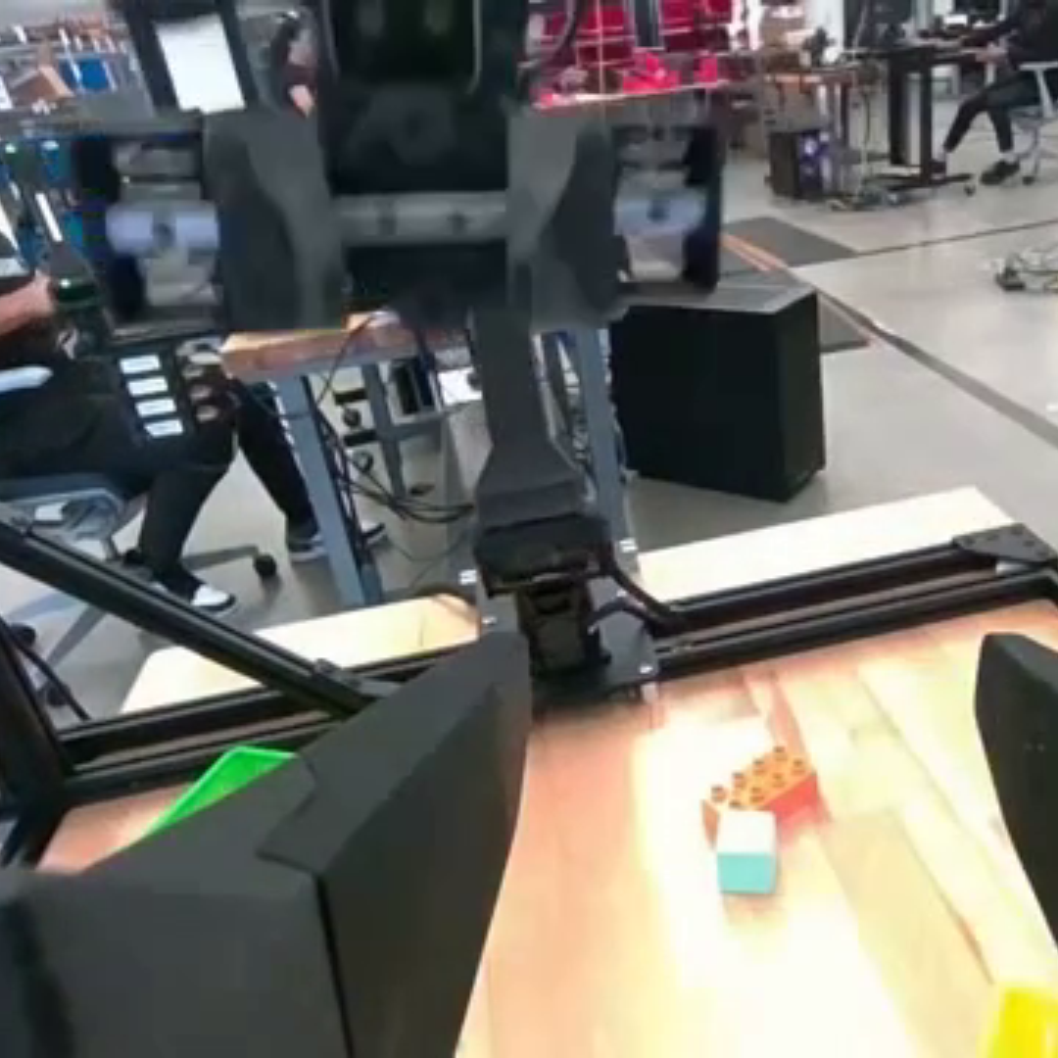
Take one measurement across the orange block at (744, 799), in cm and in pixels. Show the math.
Physical size ~ 7.2 cm
Edges: (703, 817), (813, 769)
Apparent size = sqrt((813 - 703)**2 + (817 - 769)**2) = 120 px
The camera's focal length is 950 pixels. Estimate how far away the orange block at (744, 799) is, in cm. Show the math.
Distance = focal length * physical size / apparent size = 950 * 7.2 / 120 = 57.0 cm
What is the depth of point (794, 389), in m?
2.546
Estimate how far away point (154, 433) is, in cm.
178.1
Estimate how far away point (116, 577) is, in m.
0.578
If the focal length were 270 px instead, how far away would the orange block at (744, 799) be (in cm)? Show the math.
Distance = focal length * physical size / apparent size = 270 * 7.2 / 120 = 16.2 cm
